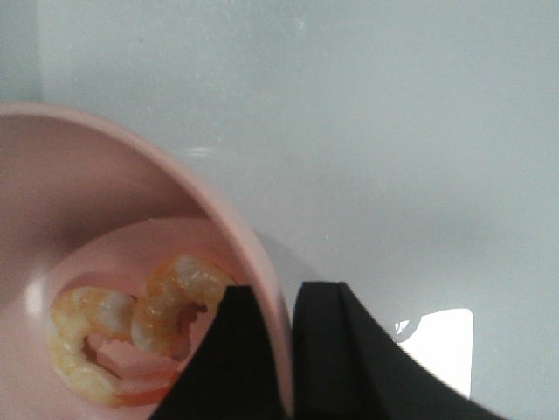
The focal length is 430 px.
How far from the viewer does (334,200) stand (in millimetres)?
158

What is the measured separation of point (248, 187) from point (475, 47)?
93 mm

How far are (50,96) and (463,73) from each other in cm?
15.5

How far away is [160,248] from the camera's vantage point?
0.157 metres

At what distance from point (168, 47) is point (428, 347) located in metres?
0.146

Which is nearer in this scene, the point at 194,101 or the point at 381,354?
the point at 381,354

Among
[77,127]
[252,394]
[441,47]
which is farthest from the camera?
[441,47]

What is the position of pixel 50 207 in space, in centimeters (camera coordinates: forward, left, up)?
(14.4, 7.6, -0.3)

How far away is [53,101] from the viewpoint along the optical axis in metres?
0.171

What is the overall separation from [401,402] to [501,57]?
0.128 m

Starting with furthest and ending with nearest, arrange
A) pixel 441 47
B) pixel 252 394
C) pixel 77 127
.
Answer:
pixel 441 47
pixel 77 127
pixel 252 394

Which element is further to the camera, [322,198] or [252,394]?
[322,198]

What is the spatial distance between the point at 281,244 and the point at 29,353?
0.317 feet

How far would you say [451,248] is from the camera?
153 mm

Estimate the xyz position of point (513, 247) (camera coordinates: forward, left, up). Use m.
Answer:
(0.150, -0.082, -0.016)

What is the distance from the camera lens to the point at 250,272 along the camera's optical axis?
0.500ft

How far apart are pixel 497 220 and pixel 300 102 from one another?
0.081m

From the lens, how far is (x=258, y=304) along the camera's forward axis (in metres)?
0.099

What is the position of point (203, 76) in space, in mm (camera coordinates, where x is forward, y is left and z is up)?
(163, 28, 46)

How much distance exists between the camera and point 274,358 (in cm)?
8.2

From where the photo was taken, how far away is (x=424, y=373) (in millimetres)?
74

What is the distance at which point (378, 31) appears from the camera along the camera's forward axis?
0.154 m

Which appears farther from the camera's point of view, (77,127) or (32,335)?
(32,335)
